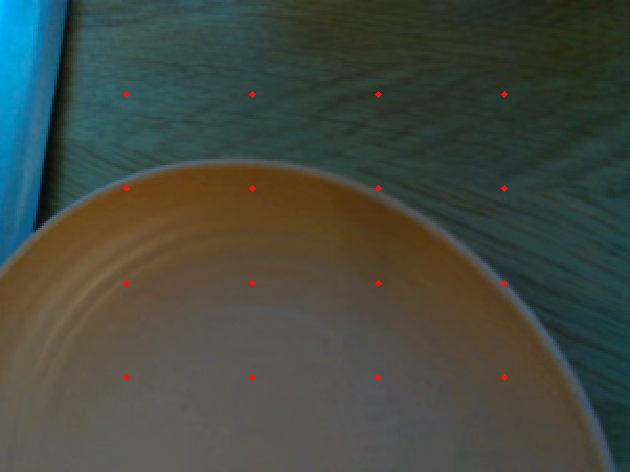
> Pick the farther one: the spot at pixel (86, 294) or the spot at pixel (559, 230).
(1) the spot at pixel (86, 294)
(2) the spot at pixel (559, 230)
1
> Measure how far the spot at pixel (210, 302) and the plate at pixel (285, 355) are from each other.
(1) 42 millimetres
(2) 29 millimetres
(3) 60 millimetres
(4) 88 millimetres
2
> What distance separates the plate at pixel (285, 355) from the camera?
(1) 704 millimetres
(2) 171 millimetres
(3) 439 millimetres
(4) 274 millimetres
2
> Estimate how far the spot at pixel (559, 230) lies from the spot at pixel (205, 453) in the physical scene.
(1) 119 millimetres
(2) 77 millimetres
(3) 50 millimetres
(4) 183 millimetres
1
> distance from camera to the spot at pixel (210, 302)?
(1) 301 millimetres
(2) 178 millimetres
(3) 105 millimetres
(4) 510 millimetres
2
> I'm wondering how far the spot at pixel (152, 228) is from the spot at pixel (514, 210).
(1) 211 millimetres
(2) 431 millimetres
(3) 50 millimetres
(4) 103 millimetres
4
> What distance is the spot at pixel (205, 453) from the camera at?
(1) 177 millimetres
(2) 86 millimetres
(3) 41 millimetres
1
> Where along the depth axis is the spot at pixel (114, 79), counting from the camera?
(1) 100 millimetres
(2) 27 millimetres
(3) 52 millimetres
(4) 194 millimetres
4
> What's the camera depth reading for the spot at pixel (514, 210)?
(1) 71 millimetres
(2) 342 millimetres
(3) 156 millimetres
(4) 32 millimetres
3
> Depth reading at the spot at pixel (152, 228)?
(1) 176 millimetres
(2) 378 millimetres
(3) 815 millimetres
1
